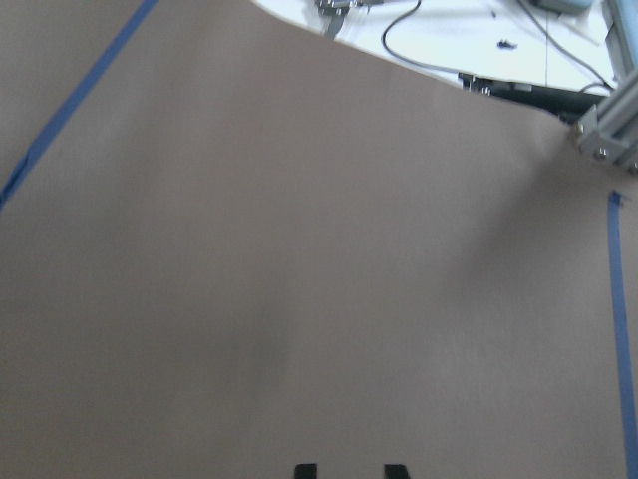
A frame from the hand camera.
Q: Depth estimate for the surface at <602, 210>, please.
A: Approximately 14.3 in.
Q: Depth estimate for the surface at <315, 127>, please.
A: Approximately 13.5 in.
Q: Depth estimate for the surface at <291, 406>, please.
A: Approximately 9.7 in.
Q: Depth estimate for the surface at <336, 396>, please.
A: Approximately 9.9 in.
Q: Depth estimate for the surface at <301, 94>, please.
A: Approximately 14.0 in.
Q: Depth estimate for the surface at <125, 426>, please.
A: Approximately 8.9 in.
